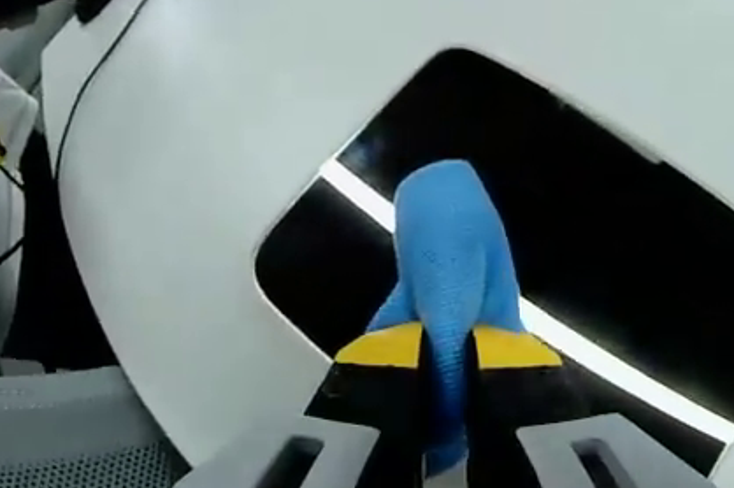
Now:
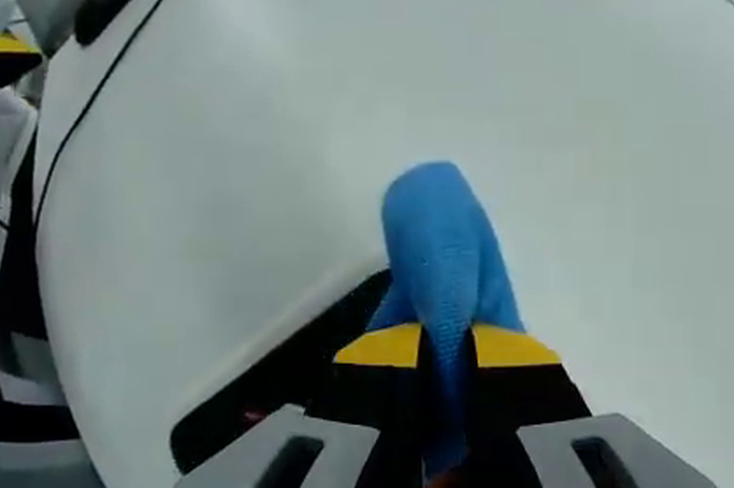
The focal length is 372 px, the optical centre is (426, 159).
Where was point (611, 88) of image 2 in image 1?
out of view
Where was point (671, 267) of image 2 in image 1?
[635, 41]
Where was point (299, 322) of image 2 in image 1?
[386, 99]
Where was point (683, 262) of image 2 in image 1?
[642, 39]
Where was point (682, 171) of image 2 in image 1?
out of view
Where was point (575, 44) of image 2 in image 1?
out of view
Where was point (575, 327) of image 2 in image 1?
[585, 70]
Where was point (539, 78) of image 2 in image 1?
out of view
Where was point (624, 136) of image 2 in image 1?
out of view
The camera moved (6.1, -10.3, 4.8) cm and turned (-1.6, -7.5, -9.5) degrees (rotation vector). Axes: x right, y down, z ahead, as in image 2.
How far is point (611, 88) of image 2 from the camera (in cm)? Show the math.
In image 1: out of view, so can't triangulate
Depth: about 17.6 cm
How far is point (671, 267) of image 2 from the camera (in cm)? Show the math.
In image 1: (635, 41)
Lens distortion: too large to triangulate
Depth: about 13.1 cm
